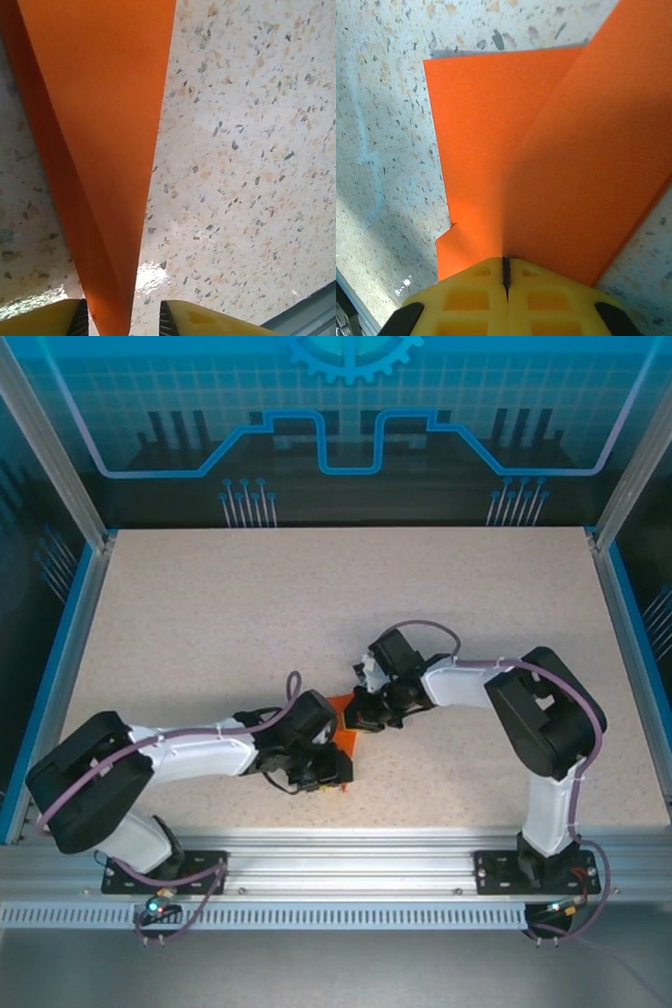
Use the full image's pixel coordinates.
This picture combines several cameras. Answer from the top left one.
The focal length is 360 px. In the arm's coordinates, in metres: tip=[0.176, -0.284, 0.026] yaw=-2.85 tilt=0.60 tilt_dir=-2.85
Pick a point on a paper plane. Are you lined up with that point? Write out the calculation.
Paper plane: pixel (100, 103)
Where the gripper would land, going straight down: (114, 306)
Offset right in the image ~ 0.001 m
Offset up in the image ~ 0.053 m
Image right, in the arm's axes = (cos(yaw), sin(yaw)) = (cos(-2.85), sin(-2.85)) = (-0.958, -0.287)
Image up, in the arm's axes = (-sin(yaw), cos(yaw)) = (0.287, -0.958)
Move = offset right * image right + offset up * image up = 0.001 * (-0.958, -0.287) + 0.053 * (0.287, -0.958) = (0.014, -0.051) m
New position = tip + move = (0.176, -0.284) + (0.014, -0.051) = (0.190, -0.335) m
Distance to move = sqrt(0.014**2 + (-0.051)**2) = 0.053 m
Lined up (within 0.02 m)? 0.053 >= 0.02, so no
